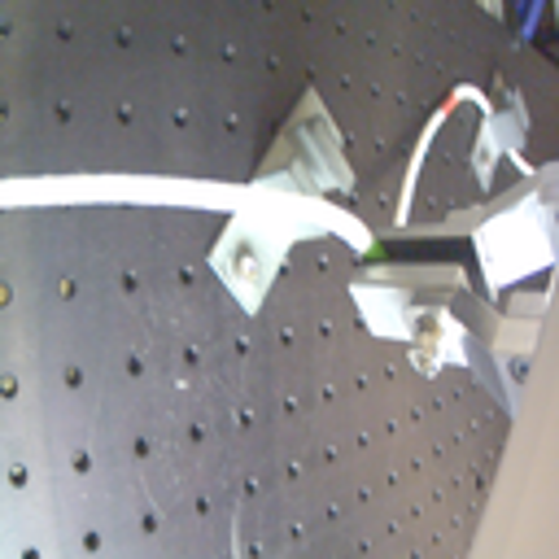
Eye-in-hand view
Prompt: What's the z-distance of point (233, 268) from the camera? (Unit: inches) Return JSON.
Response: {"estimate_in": 7.9}

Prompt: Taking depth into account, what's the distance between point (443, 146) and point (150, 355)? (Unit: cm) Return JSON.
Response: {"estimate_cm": 23.1}

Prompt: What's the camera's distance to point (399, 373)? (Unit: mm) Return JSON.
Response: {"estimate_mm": 272}

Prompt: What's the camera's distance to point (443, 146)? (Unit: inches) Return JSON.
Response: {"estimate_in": 12.1}

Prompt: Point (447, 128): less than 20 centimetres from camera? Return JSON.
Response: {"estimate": false}

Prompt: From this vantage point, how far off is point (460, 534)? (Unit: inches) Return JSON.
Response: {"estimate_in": 12.5}

